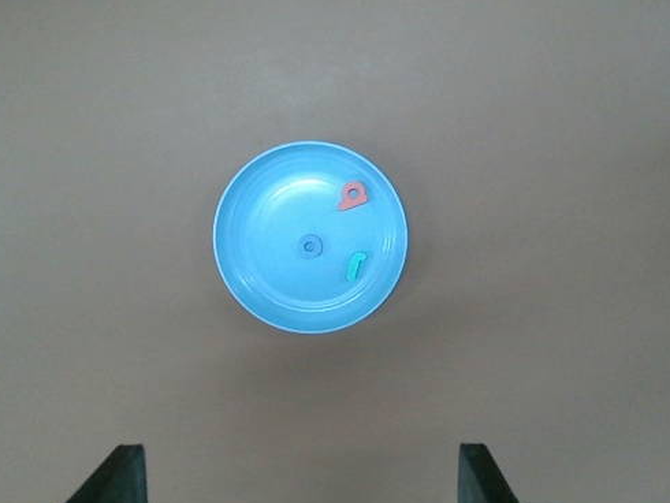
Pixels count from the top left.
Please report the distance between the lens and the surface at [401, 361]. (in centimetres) About 58.6 centimetres from the camera.
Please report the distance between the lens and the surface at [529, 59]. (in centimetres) About 53.7 centimetres from the camera.
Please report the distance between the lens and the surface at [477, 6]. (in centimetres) About 52.8 centimetres from the camera.
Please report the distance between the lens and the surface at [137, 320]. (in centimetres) About 57.3 centimetres from the camera.
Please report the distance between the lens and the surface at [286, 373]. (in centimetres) About 58.6 centimetres from the camera.
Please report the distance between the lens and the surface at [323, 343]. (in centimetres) About 58.1 centimetres from the camera.
